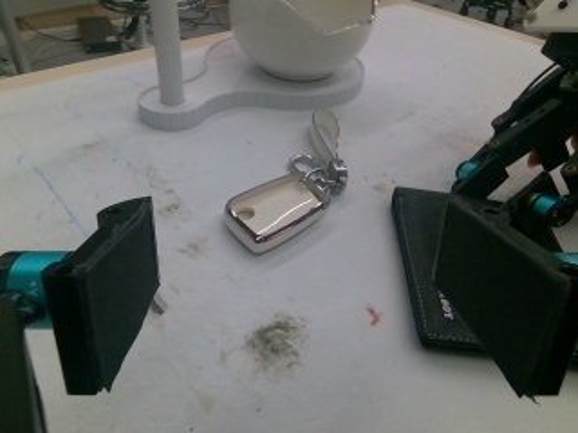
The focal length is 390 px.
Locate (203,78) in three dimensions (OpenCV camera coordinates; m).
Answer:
(-0.083, -0.133, 0.373)

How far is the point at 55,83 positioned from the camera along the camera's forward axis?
0.36 metres

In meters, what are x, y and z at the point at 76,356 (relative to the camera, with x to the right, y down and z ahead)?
(-0.039, 0.026, 0.069)

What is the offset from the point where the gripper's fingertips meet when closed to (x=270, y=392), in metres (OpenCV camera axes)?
(-0.010, 0.072, 0.062)

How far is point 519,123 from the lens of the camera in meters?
0.28

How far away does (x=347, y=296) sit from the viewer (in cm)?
22.1

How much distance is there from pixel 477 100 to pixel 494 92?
3.4cm

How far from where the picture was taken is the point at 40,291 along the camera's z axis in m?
0.07

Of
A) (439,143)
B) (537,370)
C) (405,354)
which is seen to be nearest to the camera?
(537,370)

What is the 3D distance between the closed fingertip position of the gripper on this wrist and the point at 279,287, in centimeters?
11.1

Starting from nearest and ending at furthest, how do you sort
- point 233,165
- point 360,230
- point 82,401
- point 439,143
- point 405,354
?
1. point 82,401
2. point 405,354
3. point 360,230
4. point 233,165
5. point 439,143

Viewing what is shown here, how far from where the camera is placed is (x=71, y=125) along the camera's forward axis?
0.31 metres

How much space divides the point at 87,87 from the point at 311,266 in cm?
28.8

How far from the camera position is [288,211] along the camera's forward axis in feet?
0.81

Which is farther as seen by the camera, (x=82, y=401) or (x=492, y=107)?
(x=492, y=107)

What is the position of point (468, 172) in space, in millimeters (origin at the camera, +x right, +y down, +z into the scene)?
(127, -31, 287)

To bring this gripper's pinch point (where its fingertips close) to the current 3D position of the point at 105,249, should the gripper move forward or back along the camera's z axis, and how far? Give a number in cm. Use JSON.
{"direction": "back", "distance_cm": 4.0}

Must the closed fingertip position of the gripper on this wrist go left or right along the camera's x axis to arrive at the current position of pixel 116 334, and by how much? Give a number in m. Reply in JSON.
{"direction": "left", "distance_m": 0.037}

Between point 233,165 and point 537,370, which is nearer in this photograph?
point 537,370

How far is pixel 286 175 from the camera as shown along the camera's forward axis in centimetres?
27.1

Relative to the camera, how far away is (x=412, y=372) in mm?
192

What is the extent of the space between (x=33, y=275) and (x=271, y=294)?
0.492 feet

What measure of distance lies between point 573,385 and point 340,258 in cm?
12.8

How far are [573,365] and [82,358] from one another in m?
0.23

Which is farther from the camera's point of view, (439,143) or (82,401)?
(439,143)

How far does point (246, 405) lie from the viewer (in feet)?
0.56
